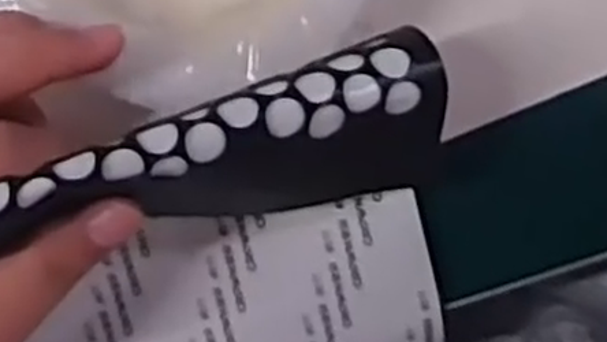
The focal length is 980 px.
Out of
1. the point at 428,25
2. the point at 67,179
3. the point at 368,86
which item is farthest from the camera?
the point at 428,25

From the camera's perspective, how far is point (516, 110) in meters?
0.305

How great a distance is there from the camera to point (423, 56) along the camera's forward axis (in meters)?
0.263

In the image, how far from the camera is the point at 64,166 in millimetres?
232

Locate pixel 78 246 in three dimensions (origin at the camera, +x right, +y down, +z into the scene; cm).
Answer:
(-5.9, 2.0, 25.4)

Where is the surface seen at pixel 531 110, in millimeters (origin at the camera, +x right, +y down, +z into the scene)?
(69, -19, 307)

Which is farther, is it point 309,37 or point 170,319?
point 170,319

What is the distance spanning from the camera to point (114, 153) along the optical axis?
236 millimetres

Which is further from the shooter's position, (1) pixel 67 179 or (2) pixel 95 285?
(2) pixel 95 285

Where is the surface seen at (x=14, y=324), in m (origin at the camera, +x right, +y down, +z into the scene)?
(-0.078, 0.042, 0.258)

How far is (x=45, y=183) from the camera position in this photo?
0.232 m

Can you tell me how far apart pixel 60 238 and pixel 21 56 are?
1.91 inches

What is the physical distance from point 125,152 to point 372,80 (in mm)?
68

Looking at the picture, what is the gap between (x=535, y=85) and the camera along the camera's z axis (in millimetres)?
306

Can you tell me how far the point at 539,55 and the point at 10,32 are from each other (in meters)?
0.158

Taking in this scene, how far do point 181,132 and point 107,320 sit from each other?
0.301 feet

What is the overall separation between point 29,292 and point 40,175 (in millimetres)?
40

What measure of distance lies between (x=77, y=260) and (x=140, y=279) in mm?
49

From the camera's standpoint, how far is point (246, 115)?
24.8 cm

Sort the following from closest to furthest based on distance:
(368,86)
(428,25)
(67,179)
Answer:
1. (67,179)
2. (368,86)
3. (428,25)

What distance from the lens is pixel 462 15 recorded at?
30.3 cm

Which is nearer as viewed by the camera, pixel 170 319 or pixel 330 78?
pixel 330 78

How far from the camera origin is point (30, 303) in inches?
10.11
